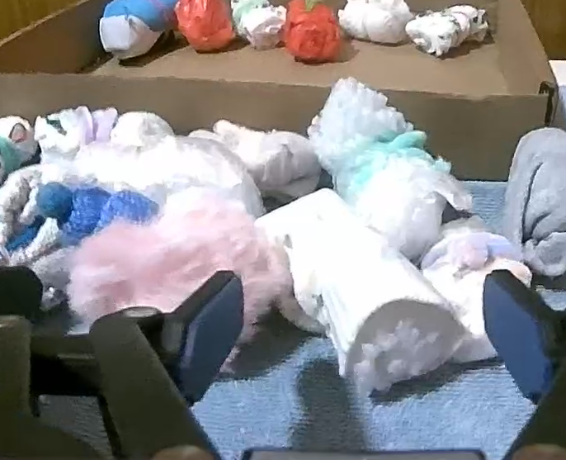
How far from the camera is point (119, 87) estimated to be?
0.289m

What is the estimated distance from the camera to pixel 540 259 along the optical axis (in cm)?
19.5

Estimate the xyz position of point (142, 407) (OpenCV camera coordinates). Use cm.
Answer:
(-1.8, 2.2, 7.4)

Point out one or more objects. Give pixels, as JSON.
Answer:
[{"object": "white ribbed roll", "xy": [375, 298]}]

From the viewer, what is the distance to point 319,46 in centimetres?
39.0

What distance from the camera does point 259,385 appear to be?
185 millimetres

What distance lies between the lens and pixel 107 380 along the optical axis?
0.263ft

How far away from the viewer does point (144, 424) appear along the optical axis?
7.0 cm

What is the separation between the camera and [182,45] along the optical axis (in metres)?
0.454

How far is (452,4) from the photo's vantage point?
0.413m

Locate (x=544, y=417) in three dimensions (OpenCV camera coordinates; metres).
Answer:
(0.030, 0.023, 0.066)
